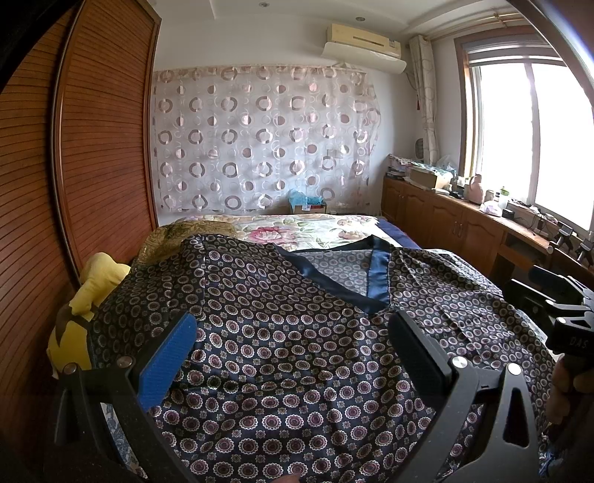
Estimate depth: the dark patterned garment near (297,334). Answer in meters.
Close to 0.266 m.
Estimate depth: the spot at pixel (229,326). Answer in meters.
Close to 0.233 m.
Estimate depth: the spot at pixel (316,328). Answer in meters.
Close to 0.278 m.
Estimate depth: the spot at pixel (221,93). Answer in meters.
Close to 1.647 m.
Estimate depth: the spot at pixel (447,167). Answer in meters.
Close to 1.652 m.
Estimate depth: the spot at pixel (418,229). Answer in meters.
Close to 1.736 m.
